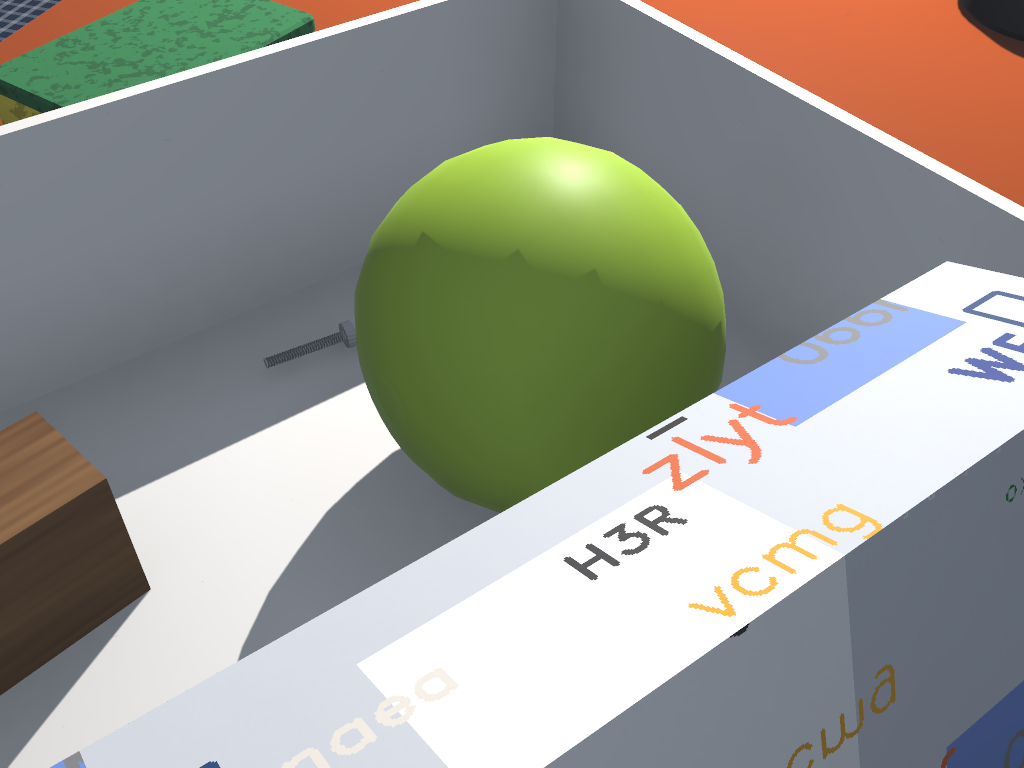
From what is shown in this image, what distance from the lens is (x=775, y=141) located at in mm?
254

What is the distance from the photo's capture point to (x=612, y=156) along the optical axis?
0.217 metres

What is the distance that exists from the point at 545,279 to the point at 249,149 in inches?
4.49

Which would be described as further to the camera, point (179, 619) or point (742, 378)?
point (179, 619)

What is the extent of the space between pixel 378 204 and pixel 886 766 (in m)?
0.211

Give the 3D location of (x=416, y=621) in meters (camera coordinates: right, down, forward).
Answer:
(-0.012, 0.029, 0.129)

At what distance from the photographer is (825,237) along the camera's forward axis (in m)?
0.254

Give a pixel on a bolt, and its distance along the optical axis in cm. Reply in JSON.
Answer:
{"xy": [316, 345], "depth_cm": 28.2}

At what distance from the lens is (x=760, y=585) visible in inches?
4.82

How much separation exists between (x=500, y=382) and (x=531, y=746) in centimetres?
9.3

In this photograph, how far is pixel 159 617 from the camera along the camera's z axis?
0.226 m

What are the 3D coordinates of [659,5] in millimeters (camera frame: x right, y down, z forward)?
(63, -160, 448)

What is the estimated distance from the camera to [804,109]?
24.3 centimetres

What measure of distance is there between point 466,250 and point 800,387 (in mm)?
68

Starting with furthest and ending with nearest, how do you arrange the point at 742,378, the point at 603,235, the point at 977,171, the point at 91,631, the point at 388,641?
the point at 977,171
the point at 91,631
the point at 603,235
the point at 742,378
the point at 388,641

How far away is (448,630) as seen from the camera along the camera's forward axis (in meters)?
0.127

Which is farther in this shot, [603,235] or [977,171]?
[977,171]

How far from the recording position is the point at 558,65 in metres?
0.314
